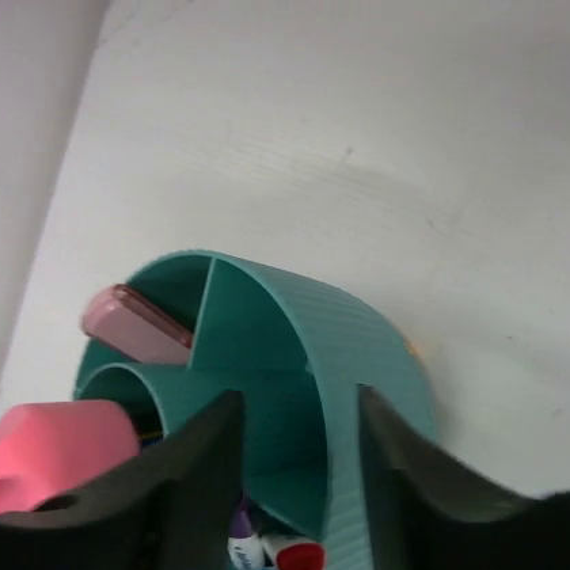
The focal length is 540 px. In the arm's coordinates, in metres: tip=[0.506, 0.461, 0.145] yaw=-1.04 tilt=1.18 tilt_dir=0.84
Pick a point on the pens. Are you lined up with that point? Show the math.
Pens: pixel (301, 562)
Going straight down, the gripper lands at: (337, 401)
Offset right in the image ≈ -0.005 m
Offset up in the image ≈ -0.044 m
Image right, in the arm's axes = (cos(yaw), sin(yaw)) = (cos(-1.04), sin(-1.04)) = (0.506, -0.862)
Image up, in the arm's axes = (-sin(yaw), cos(yaw)) = (0.862, 0.506)
Move = offset right · image right + offset up · image up = -0.005 · (0.506, -0.862) + (-0.044) · (0.862, 0.506) = (-0.040, -0.018) m
New position = tip + move = (0.506, 0.461) + (-0.040, -0.018) = (0.466, 0.443) m
Length of the move = √((-0.040)² + (-0.018)²) = 0.044 m
Lined up (within 0.02 m)? 0.044 ≥ 0.02, so no
